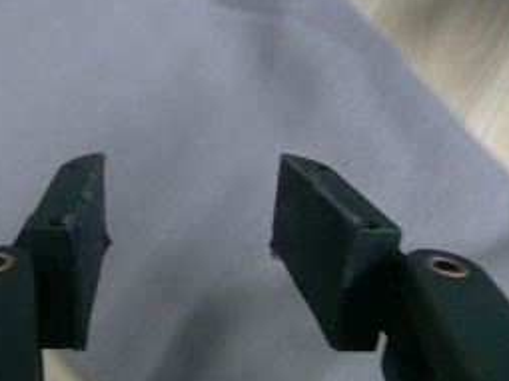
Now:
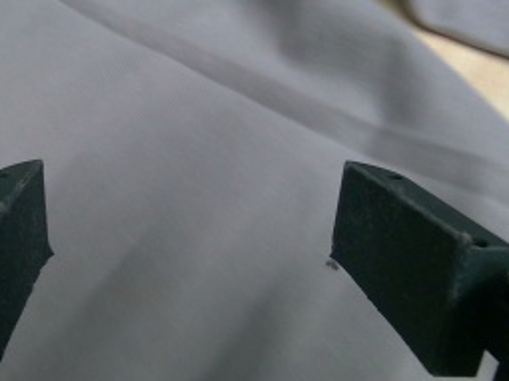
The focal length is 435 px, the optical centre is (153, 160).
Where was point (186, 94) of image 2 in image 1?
out of view
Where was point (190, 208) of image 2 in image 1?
[88, 63]
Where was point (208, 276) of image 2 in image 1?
[101, 109]
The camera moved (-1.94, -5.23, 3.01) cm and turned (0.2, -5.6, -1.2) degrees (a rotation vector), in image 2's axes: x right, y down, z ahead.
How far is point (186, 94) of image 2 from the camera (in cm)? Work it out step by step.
Same point in image 1: out of view, so can't triangulate
Depth by eye: about 15.8 cm
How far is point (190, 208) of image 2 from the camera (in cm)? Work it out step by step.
Same point in image 1: (88, 63)
Lens distortion: small
Without the rotation = (88, 63) rotated by (-0.2, 5.6, 1.2) degrees = (133, 65)
Disparity in y = 65 - 208 = -143 px
Pixels from centre = 65 - 160 = -95 px
Depth = (focal length * move down - pixels from centre * move ahead) / disparity = (435 * (-5.23) - (-95) * 3.01) / (-143) = (-2275.05 - (-285.95)) / (-143) = -1989.1 / (-143) = 13.9 cm
